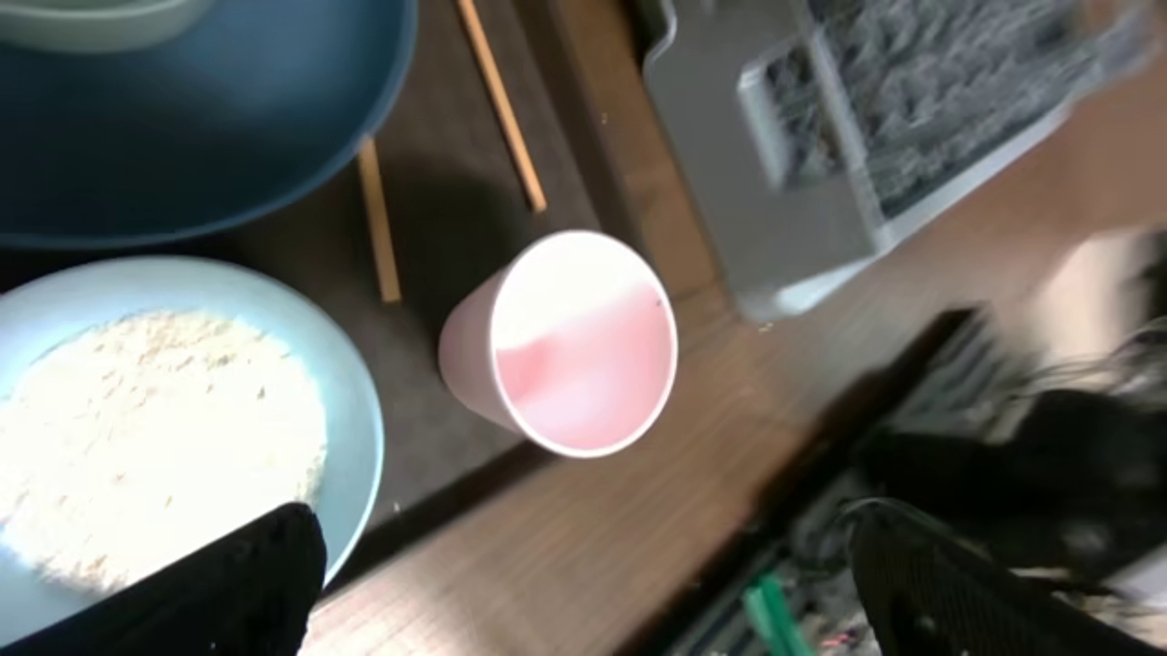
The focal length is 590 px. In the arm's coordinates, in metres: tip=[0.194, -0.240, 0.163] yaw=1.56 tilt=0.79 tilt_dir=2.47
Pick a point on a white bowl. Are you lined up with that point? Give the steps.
White bowl: pixel (92, 294)
Spot straight below the gripper: (387, 468)
Error right in the picture: about -0.086 m
Error up in the picture: about 0.051 m
Picture right, in the arm's axes = (cos(yaw), sin(yaw)) = (cos(1.56), sin(1.56)) = (0.011, 1.000)
Picture up, in the arm's axes = (-sin(yaw), cos(yaw)) = (-1.000, 0.011)
Move = error right * picture right + error up * picture up = -0.086 * (0.011, 1.000) + 0.051 * (-1.000, 0.011) = (-0.052, -0.085) m
New position = tip + move = (0.194, -0.240) + (-0.052, -0.085) = (0.142, -0.325) m
Distance to move = sqrt((-0.052)^2 + (-0.085)^2) = 0.100 m
Lined up (within 0.02 m)? 0.100 >= 0.02, so no
